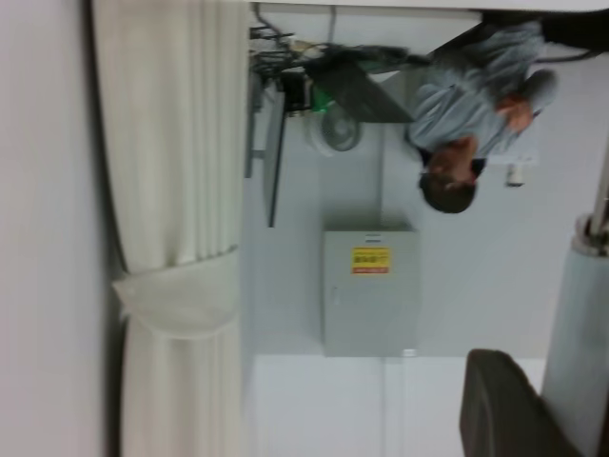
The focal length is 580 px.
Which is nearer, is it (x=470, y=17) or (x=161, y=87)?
(x=161, y=87)

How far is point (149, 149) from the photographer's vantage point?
2.311ft

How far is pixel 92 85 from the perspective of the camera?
700 mm

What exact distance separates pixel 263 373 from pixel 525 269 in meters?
1.554

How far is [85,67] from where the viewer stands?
67.5cm

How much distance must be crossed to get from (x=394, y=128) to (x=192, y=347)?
2.391 metres

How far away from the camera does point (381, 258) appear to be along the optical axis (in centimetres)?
308.4

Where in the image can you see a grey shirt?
(476, 105)

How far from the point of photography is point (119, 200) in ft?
2.371

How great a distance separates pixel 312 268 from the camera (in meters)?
3.145

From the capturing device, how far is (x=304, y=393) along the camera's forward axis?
3332 millimetres

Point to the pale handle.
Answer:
(581, 342)

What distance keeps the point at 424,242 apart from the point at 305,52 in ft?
5.811

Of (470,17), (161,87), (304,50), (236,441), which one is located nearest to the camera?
(161,87)

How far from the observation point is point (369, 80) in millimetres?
1593

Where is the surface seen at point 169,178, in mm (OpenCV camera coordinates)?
(-163, -69, 722)

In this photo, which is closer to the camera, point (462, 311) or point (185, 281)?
point (185, 281)

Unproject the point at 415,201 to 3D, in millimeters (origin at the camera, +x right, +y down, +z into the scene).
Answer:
(603, -170, 3052)

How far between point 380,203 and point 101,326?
2416 millimetres
